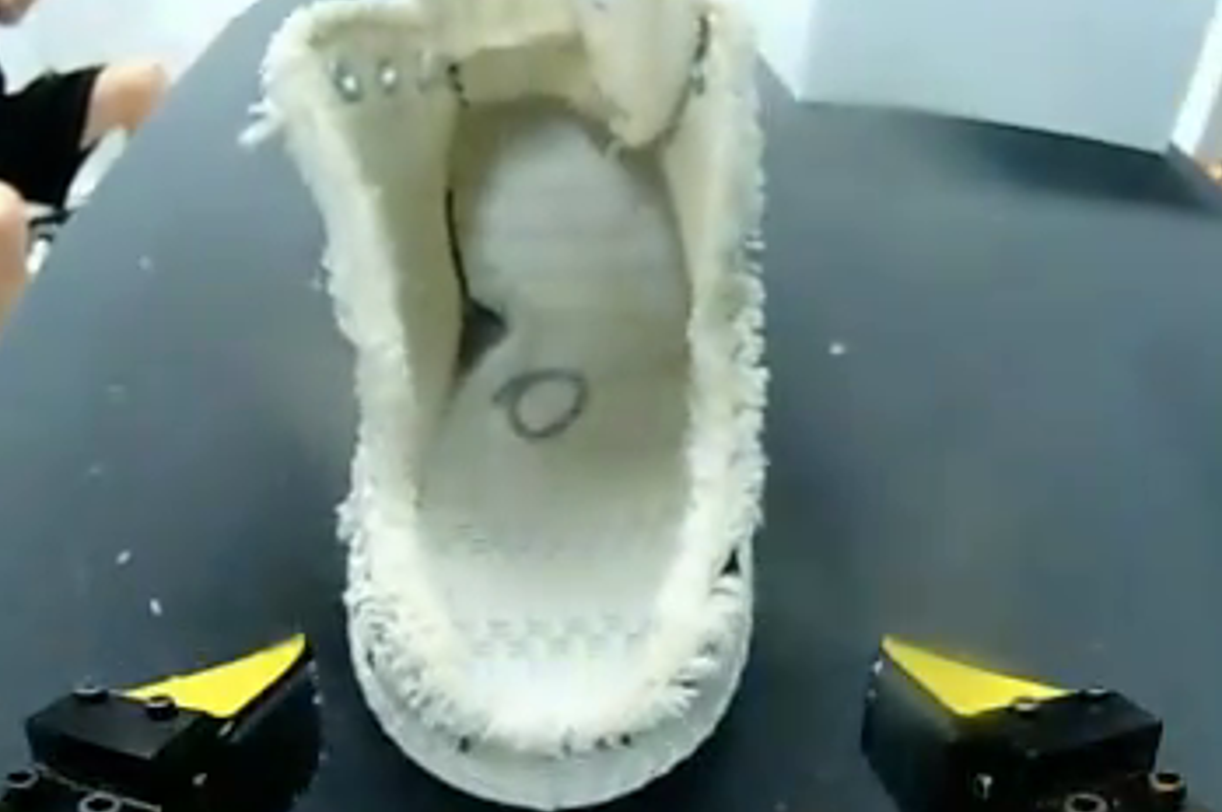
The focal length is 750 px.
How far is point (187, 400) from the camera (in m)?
0.190
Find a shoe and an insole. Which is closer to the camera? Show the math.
Shoe: pixel (523, 138), depth ≈ 18.8 cm
Insole: pixel (554, 460), depth ≈ 16.7 cm
Depths: 16.7 < 18.8
Closer: insole
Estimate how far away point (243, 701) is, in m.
0.083
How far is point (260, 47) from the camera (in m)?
0.417
